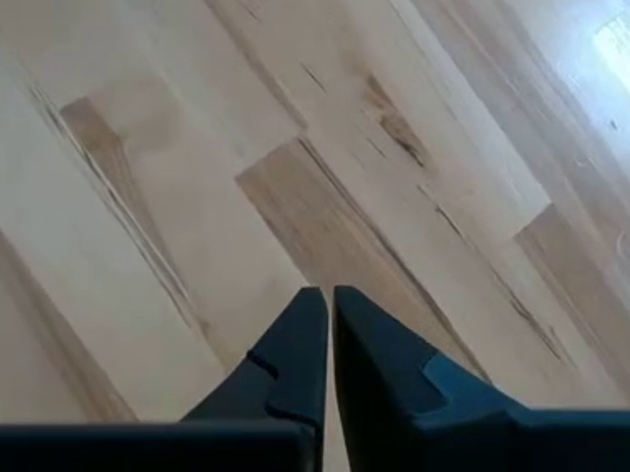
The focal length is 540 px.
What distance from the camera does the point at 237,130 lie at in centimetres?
23.5

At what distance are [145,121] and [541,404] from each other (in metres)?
0.22

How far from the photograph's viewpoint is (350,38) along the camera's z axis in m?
0.26

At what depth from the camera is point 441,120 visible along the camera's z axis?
0.27m

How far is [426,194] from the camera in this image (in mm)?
262

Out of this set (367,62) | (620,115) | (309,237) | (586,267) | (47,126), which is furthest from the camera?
(620,115)

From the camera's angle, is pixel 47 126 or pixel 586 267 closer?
pixel 47 126

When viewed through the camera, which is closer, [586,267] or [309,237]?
[309,237]

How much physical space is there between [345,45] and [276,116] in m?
0.05

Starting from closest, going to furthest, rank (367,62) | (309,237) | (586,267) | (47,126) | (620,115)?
(47,126) < (309,237) < (367,62) < (586,267) < (620,115)

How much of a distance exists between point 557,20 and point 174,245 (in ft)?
0.81

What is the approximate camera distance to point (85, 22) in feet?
0.72

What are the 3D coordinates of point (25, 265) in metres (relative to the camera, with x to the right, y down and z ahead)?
(-0.111, 0.011, 0.199)

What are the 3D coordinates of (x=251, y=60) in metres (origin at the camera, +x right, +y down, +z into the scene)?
(-0.029, -0.080, 0.242)

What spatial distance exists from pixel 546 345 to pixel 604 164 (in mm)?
107

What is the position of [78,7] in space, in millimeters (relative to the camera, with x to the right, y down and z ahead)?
(-101, -98, 219)

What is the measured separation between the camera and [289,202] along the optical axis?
23.8cm

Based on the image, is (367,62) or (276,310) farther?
(367,62)

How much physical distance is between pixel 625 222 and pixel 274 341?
282mm

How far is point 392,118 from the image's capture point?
262mm

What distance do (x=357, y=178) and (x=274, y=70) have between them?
6.3cm

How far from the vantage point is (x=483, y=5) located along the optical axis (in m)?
0.29

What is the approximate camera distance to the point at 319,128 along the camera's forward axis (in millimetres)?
248
